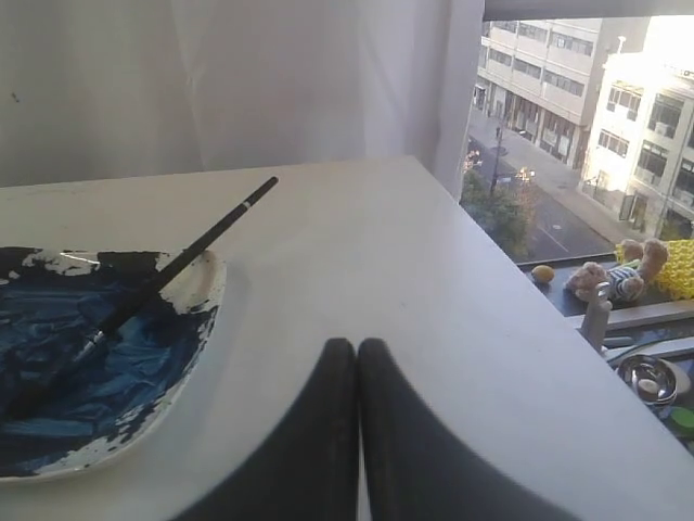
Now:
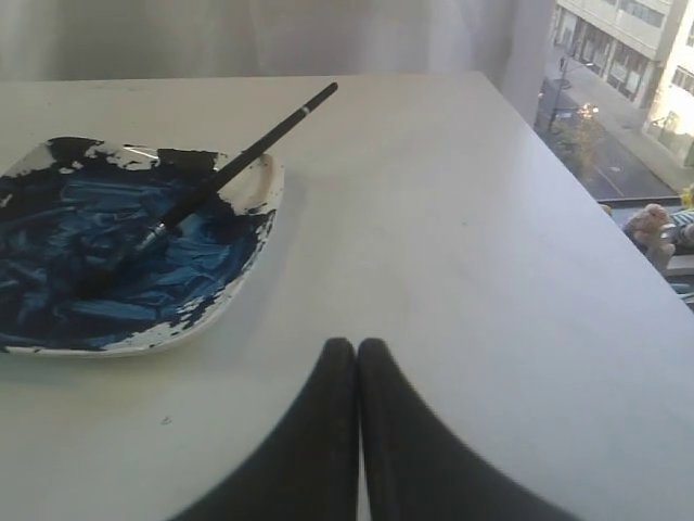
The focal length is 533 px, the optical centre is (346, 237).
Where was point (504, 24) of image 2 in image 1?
[430, 109]
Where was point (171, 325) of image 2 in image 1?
[109, 439]
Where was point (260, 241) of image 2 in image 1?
[202, 340]
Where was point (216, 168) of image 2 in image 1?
[158, 268]
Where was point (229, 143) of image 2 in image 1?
[170, 241]
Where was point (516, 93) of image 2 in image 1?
[449, 170]
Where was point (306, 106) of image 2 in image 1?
[247, 201]
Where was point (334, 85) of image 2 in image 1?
[274, 179]
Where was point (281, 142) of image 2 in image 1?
[223, 238]
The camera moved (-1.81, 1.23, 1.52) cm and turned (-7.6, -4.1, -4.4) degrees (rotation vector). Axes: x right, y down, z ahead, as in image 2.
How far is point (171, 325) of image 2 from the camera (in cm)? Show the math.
Match in image 1: (109, 439)
Lens distortion: small
Corrected for the turn = (109, 439) rotated by (7.6, 4.1, 4.4) degrees = (150, 341)
Parallax in x = 150 - 171 = -21 px
Pixels from centre = 150 - 346 = -196 px
Depth = (focal length * move right - pixels from centre * move ahead) / parallax = (533 * (-1.81) - (-196) * 1.52) / (-21) = (-964.73 - (-297.92)) / (-21) = -666.81 / (-21) = 31.8 cm
